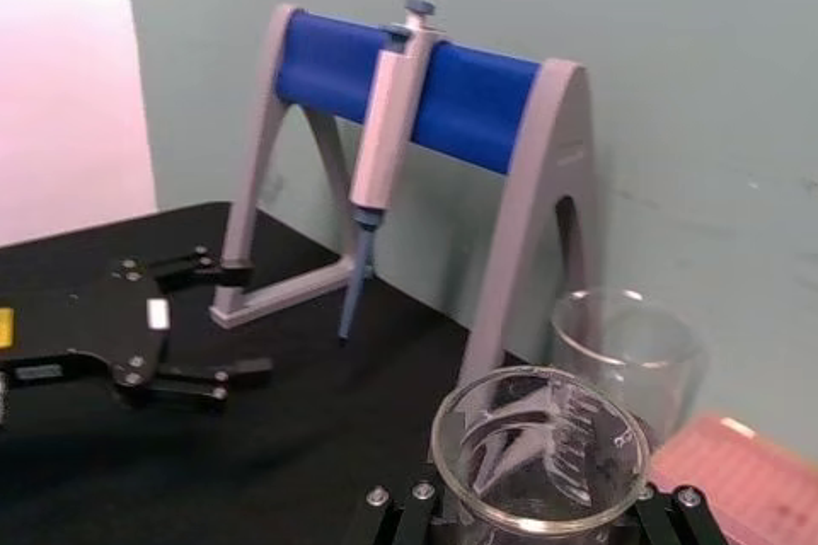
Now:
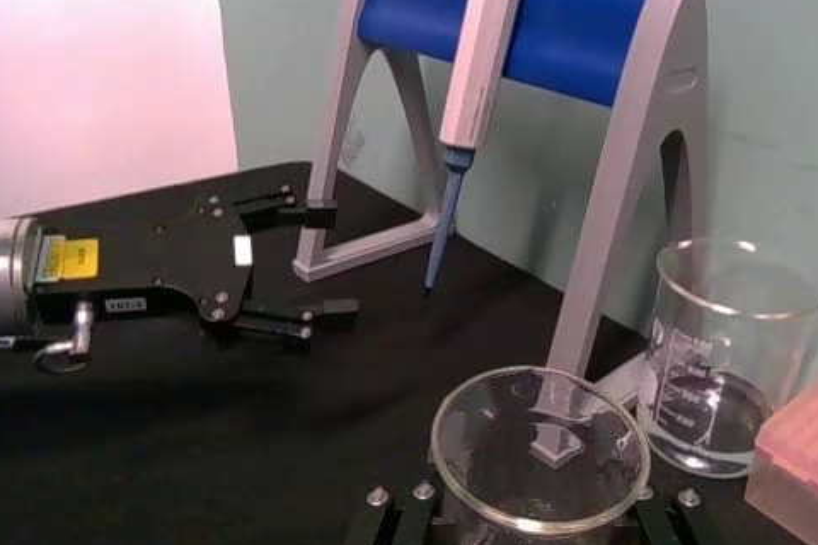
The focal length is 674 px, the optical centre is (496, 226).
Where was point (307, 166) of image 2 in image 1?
[227, 206]
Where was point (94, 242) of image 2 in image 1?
[7, 312]
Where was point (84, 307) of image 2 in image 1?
out of view
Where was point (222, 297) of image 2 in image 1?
[137, 361]
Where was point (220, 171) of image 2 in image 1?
[137, 212]
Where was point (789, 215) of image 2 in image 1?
[672, 267]
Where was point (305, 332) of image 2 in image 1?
[220, 393]
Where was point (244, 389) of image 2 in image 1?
[159, 442]
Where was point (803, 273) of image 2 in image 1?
[682, 321]
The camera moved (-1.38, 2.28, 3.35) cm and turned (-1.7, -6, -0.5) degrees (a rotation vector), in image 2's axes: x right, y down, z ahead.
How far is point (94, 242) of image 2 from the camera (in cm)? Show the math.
Match in image 1: (7, 312)
Lens distortion: small
Corrected for the turn = (7, 312) rotated by (1.7, 6, 0.5) degrees = (108, 283)
Parallax in y = 283 - 242 = 41 px
Pixels from centre = 283 - 226 = 57 px
Depth = (focal length * move down - pixels from centre * move ahead) / parallax = (674 * 2.28 - 57 * 3.35) / 41 = (1536.72 - 190.95) / 41 = 1345.77 / 41 = 32.8 cm
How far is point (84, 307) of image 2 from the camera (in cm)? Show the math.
Match in image 1: out of view, so can't triangulate
Depth: about 31.4 cm
